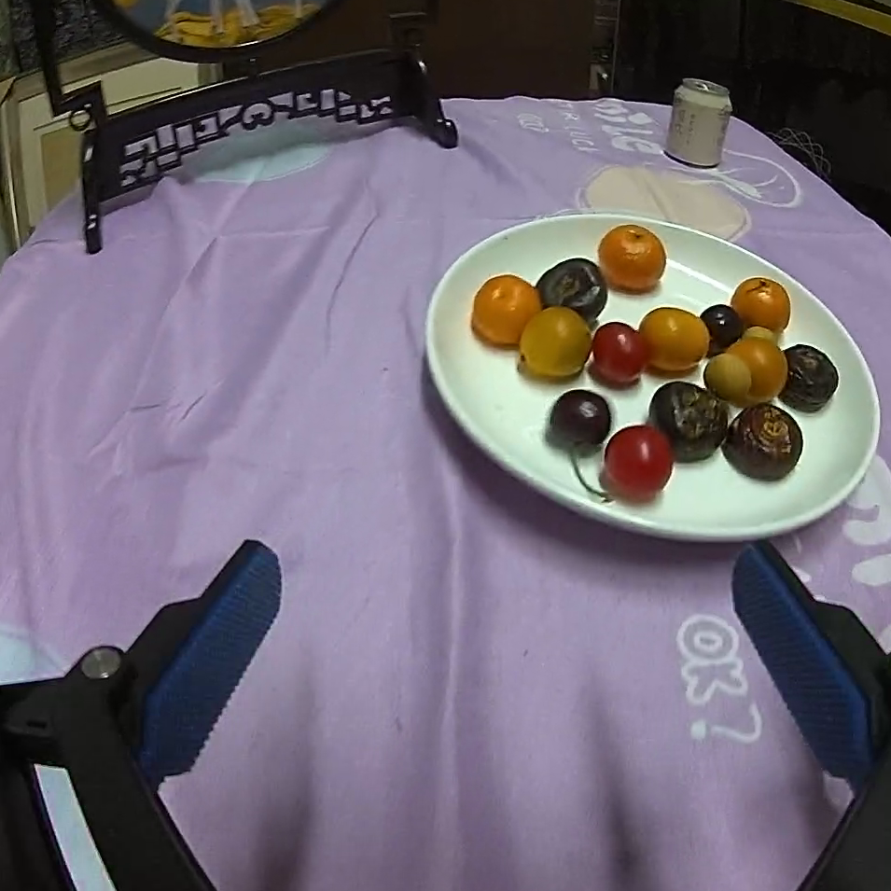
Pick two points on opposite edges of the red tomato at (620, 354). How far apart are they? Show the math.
Physical span ≈ 3.3 cm
Edge pixels: (620, 323), (620, 385)
Apparent span = 385 − 323 = 62 px
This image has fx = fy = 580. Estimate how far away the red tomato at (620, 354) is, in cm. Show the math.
Depth = focal length × physical span / apparent span = 580 × 3.3 / 62 = 30.9 cm
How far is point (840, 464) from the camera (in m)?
0.253
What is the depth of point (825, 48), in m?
1.051
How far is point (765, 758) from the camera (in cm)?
17.1
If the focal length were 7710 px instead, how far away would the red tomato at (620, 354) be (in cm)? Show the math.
Depth = focal length × physical span / apparent span = 7710 × 3.3 / 62 = 410.4 cm
